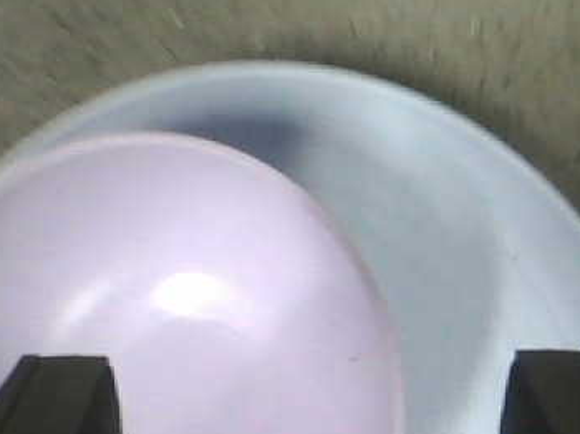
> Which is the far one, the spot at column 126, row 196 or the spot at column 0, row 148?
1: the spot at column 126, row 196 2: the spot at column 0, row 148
2: the spot at column 0, row 148
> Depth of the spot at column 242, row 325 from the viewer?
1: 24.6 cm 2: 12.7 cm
1: 24.6 cm
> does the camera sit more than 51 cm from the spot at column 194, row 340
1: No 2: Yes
1: No
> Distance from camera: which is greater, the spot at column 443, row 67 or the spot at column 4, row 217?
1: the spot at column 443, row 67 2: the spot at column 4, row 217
1: the spot at column 443, row 67
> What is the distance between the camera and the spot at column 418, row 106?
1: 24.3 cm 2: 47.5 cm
1: 24.3 cm
